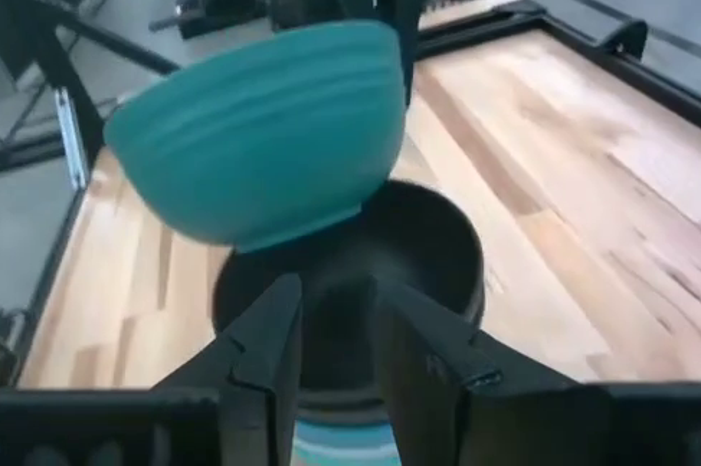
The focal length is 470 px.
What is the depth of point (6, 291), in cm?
183.6
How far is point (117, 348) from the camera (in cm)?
43.9
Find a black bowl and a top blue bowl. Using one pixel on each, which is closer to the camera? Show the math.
Black bowl: at (406, 242), depth ≈ 26.0 cm
Top blue bowl: at (255, 144), depth ≈ 16.7 cm
Depths: 16.7 < 26.0
Closer: top blue bowl
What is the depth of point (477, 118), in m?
0.58
